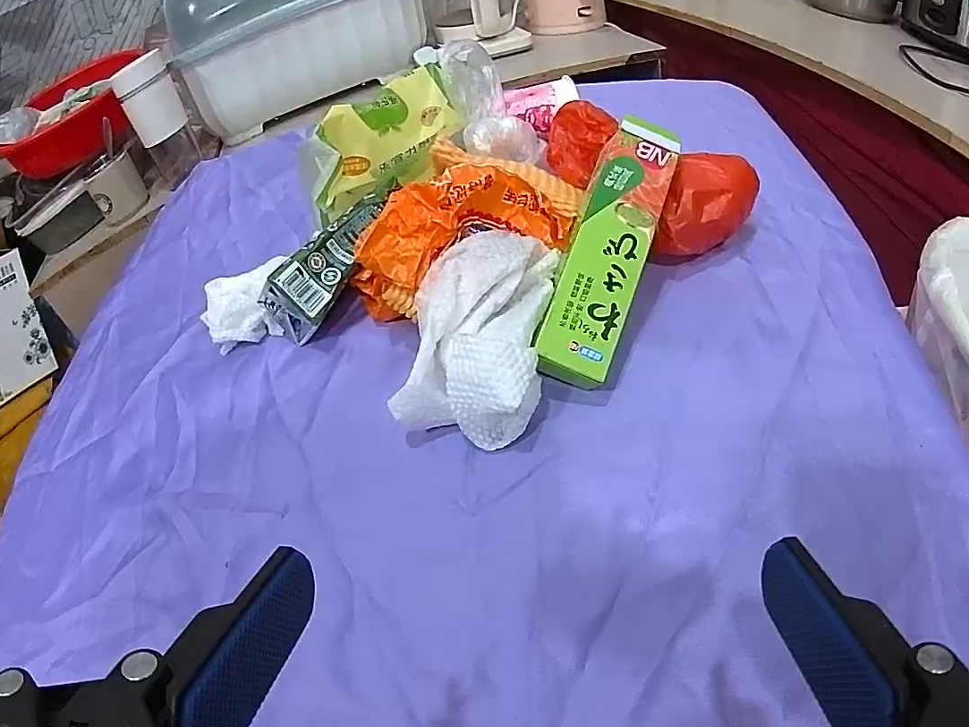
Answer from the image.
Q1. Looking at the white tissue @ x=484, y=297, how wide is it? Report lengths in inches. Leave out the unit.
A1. 2.3

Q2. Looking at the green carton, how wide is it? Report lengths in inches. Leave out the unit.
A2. 1.6

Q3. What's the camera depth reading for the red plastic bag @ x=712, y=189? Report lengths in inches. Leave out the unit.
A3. 12.1

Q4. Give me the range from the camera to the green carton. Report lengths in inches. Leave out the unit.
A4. 10.7

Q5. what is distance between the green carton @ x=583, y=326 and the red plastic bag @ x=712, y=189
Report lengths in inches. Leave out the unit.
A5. 5.0

